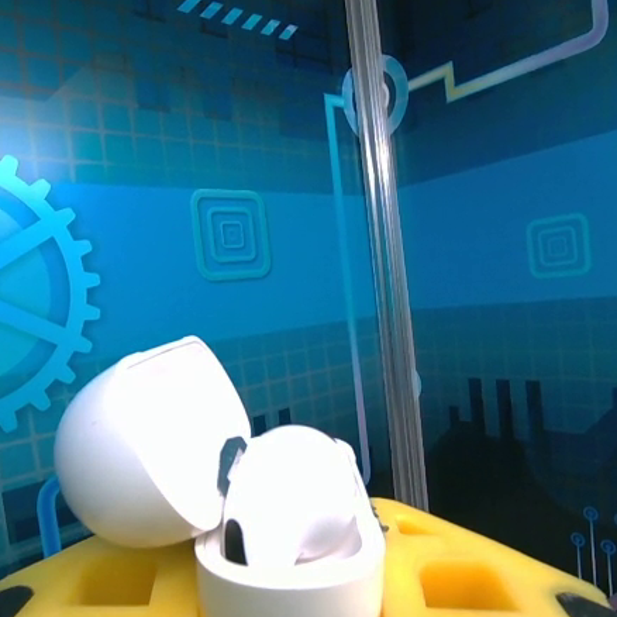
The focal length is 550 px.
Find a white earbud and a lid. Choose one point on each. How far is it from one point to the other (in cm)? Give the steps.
White earbud: at (289, 513), depth ≈ 6.9 cm
Lid: at (141, 435), depth ≈ 6.4 cm
Difference across the image ≈ 2.0 cm
Depth difference = 6.9 - 6.4 = 0.5 cm
Straight-line distance = √(difference across the image² + depth difference²) = √(2.0² + 0.5²) = 2.1 cm
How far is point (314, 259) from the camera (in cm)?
79.6
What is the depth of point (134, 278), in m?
0.620
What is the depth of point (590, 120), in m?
0.637
